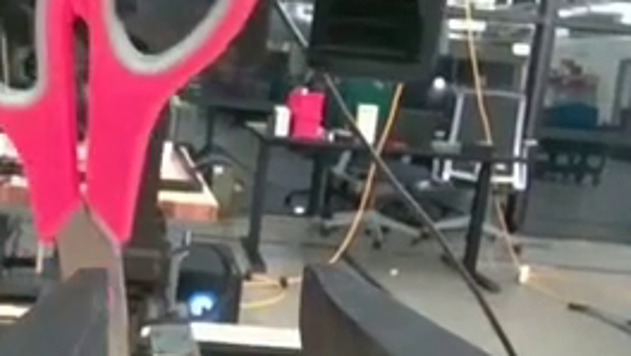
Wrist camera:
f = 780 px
camera depth of the spot at (319, 166) - 5.02 m
estimated depth of the spot at (94, 118) - 0.17 m
distance from camera to the spot at (278, 118) - 4.51 m
the spot at (450, 158) distance from lens - 4.96 m
distance camera to the spot at (259, 216) - 4.88 m
